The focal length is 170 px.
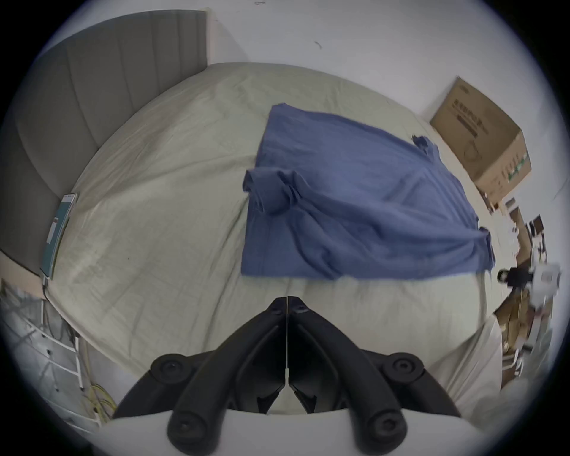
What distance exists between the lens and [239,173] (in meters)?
0.20

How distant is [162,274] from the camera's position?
12.9 centimetres

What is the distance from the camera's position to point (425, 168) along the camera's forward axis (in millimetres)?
321

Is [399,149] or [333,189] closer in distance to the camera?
[333,189]

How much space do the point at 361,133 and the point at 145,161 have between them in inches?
16.55

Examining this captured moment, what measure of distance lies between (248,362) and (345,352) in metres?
0.04

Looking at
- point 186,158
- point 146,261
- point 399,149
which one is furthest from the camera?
point 399,149

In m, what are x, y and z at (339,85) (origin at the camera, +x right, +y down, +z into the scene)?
(0.236, -0.629, 0.539)

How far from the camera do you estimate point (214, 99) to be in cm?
29.1

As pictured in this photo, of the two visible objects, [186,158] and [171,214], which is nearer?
[171,214]

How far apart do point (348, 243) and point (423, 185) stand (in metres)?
0.27

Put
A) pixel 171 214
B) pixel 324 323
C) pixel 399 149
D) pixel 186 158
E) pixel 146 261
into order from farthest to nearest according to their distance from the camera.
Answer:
pixel 399 149, pixel 186 158, pixel 171 214, pixel 146 261, pixel 324 323

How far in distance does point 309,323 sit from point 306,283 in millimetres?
85

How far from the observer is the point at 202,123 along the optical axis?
0.775ft

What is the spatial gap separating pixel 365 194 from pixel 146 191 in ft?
0.97

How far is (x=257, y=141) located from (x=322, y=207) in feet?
0.47

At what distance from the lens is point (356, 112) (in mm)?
383

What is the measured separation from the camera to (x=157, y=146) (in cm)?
19.8

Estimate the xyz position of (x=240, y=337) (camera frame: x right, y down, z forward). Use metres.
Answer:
(-0.021, 0.050, 0.065)

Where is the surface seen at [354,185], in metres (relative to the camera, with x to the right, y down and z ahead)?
(0.100, -0.063, 0.227)

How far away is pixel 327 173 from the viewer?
8.96 inches

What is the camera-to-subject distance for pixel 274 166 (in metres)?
0.22

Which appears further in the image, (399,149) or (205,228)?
(399,149)
